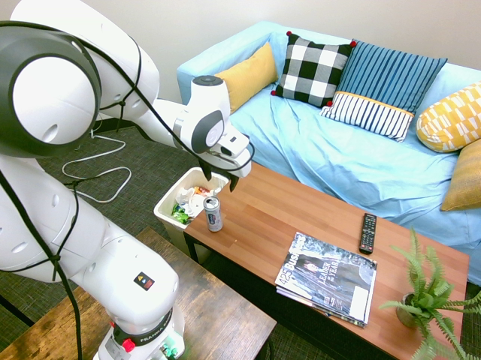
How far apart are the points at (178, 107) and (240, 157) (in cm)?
19.6
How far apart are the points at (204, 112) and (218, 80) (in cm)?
8.7
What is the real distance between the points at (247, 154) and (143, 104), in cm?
38.4
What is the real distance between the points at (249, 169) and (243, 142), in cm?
8.4
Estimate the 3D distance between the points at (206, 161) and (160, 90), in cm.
44.5
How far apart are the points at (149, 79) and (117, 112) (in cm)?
6.5
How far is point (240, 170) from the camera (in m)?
0.774
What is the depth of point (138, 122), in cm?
60.6
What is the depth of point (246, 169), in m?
0.775
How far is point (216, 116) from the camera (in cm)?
63.5
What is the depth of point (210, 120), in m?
0.620
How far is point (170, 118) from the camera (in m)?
0.625
